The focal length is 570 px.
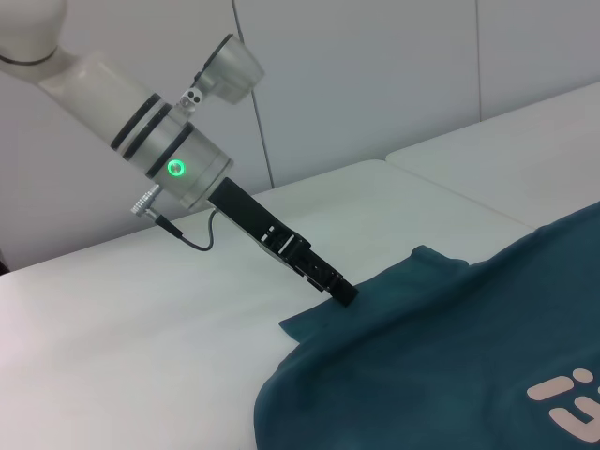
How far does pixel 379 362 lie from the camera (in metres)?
0.461

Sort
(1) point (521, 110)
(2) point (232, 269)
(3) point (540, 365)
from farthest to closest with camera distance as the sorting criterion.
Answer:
(1) point (521, 110) > (2) point (232, 269) > (3) point (540, 365)

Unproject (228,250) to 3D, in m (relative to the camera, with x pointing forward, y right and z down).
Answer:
(0.708, -0.096, 0.026)

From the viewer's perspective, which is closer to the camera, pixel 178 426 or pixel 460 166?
pixel 178 426

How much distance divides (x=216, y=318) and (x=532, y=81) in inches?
29.46

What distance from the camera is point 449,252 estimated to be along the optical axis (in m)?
0.601

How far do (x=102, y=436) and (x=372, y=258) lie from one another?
1.038ft

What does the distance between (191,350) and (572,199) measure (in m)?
0.455

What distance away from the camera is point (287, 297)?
582 mm

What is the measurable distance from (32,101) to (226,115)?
25.0cm

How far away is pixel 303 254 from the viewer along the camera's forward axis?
1.650ft

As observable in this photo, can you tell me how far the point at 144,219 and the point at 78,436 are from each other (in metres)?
0.430

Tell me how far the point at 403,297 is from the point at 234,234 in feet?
0.949

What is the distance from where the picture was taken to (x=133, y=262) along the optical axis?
732 mm

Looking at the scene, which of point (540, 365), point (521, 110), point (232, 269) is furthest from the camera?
point (521, 110)

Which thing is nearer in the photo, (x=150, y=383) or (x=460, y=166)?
(x=150, y=383)

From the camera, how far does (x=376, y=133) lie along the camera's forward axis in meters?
0.928

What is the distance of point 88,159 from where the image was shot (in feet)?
2.558

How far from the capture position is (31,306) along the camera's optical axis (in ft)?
2.217

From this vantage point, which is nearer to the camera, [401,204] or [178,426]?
[178,426]

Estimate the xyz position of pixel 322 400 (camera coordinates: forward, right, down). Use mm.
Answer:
(433, 13, 130)

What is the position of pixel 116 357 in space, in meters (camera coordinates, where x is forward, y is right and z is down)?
(0.544, -0.179, 0.121)

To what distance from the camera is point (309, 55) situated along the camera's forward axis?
834 millimetres
